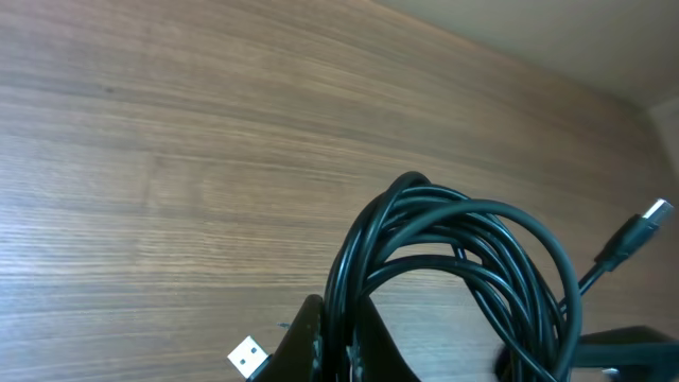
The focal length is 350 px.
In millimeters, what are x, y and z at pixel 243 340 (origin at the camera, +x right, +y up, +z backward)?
(-73, -111, -258)

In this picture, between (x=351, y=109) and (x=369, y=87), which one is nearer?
(x=351, y=109)

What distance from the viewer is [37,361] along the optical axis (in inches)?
8.11

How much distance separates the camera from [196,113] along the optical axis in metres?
0.305

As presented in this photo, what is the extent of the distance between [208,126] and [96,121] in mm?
84

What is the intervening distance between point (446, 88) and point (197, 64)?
1.047ft

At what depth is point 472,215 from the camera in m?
0.104

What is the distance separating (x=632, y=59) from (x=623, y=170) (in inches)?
8.18

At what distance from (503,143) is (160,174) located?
0.435 metres

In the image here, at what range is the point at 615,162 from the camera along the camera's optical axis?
0.617 meters

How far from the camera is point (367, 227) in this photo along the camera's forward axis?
0.092 metres

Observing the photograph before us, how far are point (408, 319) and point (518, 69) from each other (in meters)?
0.479

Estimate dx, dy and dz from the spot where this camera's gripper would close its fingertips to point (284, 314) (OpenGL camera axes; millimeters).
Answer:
(-44, -65, -182)

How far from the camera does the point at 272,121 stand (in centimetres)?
33.6

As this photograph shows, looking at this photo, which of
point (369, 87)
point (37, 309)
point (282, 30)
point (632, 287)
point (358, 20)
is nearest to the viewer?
point (37, 309)

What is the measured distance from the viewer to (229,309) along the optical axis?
0.857 ft

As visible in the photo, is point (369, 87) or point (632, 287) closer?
point (369, 87)

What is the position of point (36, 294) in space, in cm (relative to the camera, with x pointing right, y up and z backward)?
(-19.3, -6.5, -21.6)

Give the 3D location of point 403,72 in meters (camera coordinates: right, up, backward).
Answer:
(0.082, 0.155, -0.446)

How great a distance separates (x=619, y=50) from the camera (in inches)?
23.85

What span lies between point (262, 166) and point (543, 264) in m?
0.375

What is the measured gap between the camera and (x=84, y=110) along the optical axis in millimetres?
266

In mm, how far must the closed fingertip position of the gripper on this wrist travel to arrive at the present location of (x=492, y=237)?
53

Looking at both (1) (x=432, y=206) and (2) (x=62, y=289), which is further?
(2) (x=62, y=289)

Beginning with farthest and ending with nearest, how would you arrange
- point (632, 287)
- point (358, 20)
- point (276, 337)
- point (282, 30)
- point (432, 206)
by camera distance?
point (632, 287) → point (358, 20) → point (282, 30) → point (276, 337) → point (432, 206)

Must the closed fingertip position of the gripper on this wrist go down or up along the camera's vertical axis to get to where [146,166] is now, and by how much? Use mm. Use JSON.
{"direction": "up", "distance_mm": 54}

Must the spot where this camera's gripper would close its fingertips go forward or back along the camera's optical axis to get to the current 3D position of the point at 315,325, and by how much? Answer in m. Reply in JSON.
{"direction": "back", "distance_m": 0.020}
